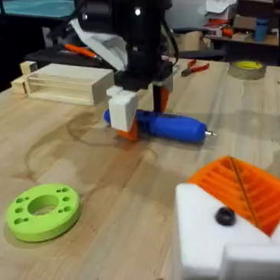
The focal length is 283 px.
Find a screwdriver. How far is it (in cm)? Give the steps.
Pixel: (168, 126)
Opposite edges: (173, 138), (177, 116)
Apparent span = √((177 - 173)² + (138 - 116)²) = 22 px
Real span ≈ 4.1 cm
Depth = focal length · real span / apparent span = 283 · 4.1 / 22 = 52.7 cm
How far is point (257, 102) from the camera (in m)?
0.673
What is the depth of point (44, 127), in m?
0.571
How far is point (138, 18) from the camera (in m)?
0.398
